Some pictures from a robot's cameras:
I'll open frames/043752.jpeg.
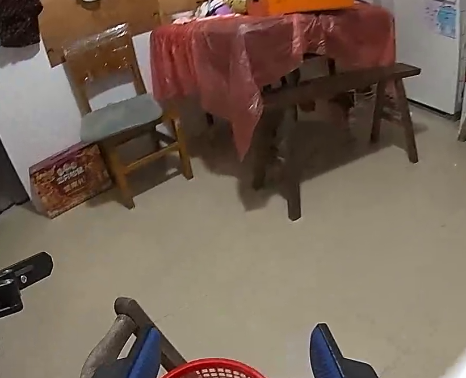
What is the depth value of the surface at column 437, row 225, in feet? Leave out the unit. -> 4.1
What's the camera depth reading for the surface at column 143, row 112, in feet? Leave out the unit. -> 5.0
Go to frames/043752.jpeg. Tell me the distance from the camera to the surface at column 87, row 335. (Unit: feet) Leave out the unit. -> 3.5
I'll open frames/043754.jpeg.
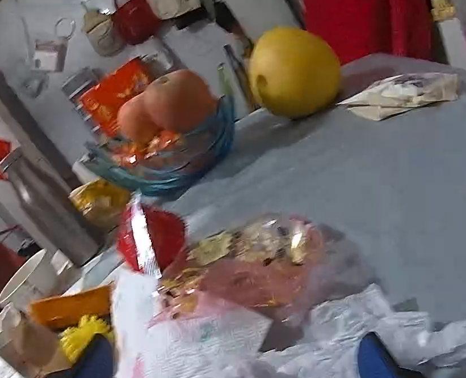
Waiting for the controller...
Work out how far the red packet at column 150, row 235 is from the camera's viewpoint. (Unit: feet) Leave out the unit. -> 0.9
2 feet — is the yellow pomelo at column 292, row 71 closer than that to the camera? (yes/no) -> yes
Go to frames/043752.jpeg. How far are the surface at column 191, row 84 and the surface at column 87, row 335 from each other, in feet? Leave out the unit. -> 3.7
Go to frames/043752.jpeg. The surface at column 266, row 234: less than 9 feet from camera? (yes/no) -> yes
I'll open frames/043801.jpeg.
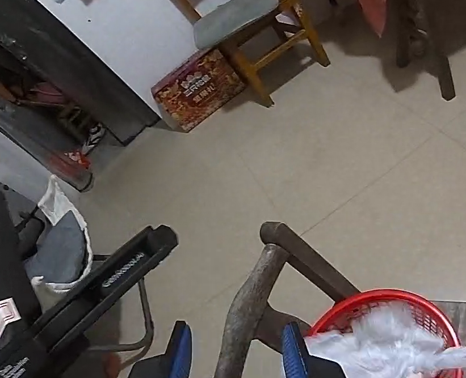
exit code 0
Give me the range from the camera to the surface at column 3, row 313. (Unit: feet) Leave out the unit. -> 0.4
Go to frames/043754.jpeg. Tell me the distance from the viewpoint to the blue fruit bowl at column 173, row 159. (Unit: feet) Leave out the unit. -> 1.5
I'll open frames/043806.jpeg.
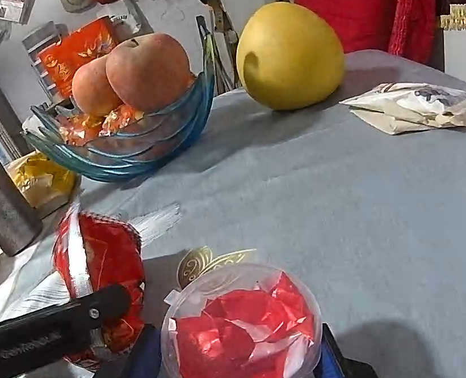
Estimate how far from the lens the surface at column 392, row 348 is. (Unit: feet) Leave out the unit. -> 0.4
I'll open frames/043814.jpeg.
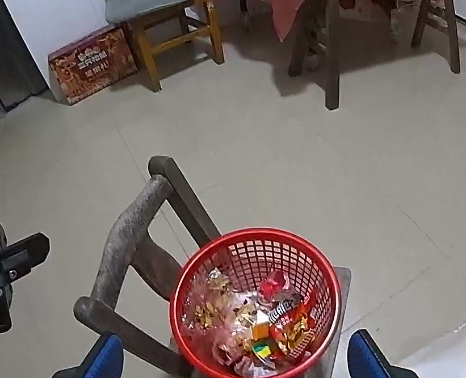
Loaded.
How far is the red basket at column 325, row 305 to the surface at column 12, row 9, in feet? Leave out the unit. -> 6.2
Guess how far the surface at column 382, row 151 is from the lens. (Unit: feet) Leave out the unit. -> 3.7
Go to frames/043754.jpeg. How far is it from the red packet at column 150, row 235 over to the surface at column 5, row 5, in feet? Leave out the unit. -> 9.2
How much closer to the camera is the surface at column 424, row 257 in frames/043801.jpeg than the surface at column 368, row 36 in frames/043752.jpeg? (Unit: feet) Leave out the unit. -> 2.0
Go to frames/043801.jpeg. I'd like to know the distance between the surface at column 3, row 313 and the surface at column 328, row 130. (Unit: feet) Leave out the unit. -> 4.2
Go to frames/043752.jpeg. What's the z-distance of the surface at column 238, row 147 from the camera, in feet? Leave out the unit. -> 4.4
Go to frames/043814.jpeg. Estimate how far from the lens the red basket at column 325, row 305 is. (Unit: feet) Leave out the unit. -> 1.4
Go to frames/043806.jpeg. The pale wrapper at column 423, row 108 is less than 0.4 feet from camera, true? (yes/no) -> no
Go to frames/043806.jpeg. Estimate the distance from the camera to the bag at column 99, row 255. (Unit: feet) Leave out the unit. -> 0.6
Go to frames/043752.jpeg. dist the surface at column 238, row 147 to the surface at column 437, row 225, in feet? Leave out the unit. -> 2.8
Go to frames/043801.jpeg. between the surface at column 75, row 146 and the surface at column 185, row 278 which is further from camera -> surface at column 75, row 146
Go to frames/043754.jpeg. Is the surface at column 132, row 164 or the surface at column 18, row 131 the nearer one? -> surface at column 132, row 164
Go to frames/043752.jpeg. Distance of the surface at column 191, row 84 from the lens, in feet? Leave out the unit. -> 5.0
